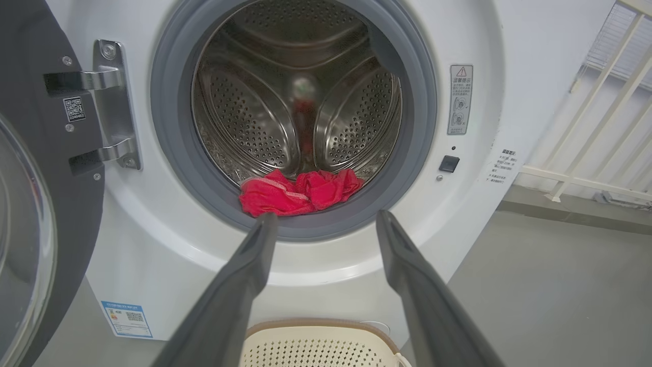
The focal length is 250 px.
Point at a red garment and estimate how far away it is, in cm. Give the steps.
Location: (322, 189)
Edge pixels: (241, 194), (357, 190)
Size in pixels = √((357 − 241)² + (194 − 190)²) = 116 px
Actual size ≈ 18.4 cm
Distance = focal length × actual size ÷ size in pixels = 250 × 18.4 ÷ 116 = 39.7 cm
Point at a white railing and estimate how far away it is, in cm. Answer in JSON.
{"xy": [567, 141], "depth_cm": 110.8}
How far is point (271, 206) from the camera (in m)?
0.385
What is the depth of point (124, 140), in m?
0.268
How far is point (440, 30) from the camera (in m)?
0.245
